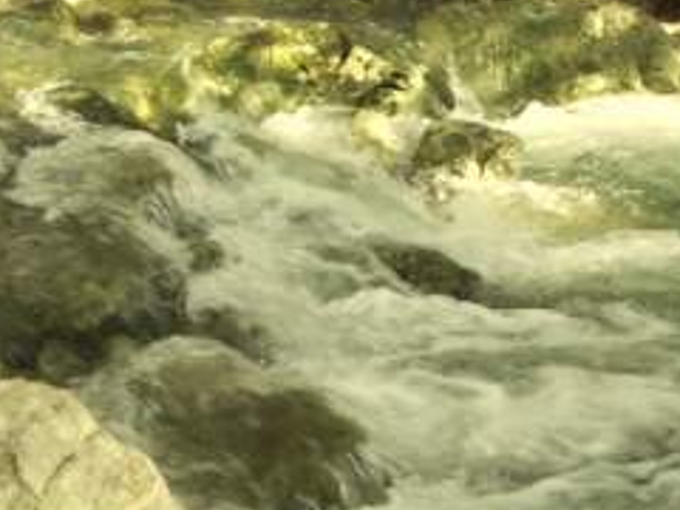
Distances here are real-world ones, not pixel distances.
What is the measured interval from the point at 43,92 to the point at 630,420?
5354 mm

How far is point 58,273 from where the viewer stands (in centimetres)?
837

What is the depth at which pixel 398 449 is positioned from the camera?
767 cm

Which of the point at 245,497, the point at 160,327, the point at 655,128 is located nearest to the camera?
the point at 245,497

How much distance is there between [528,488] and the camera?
7.34 metres

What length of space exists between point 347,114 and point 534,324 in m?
3.20

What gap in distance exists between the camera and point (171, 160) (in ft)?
34.1

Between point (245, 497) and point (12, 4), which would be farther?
point (12, 4)

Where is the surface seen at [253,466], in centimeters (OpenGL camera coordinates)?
(-41, -101, -714)

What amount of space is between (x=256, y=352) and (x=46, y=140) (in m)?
2.80

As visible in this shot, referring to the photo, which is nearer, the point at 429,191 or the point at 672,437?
the point at 672,437

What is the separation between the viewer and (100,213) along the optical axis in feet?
30.5

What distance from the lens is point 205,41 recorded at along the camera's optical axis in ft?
42.1

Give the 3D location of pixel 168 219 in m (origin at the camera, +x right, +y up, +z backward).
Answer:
(-1.11, 0.23, -9.66)

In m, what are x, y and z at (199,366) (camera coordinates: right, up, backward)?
(-0.74, -0.59, -7.82)

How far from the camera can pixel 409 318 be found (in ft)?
30.1

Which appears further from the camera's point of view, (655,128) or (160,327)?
(655,128)

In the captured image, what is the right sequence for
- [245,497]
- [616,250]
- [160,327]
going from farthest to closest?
[616,250] → [160,327] → [245,497]

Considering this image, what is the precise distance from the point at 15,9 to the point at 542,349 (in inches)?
260

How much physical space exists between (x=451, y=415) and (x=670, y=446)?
116 centimetres

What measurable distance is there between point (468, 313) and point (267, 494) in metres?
2.67

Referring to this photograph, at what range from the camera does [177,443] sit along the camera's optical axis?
7.18 m

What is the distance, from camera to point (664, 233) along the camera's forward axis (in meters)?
10.7
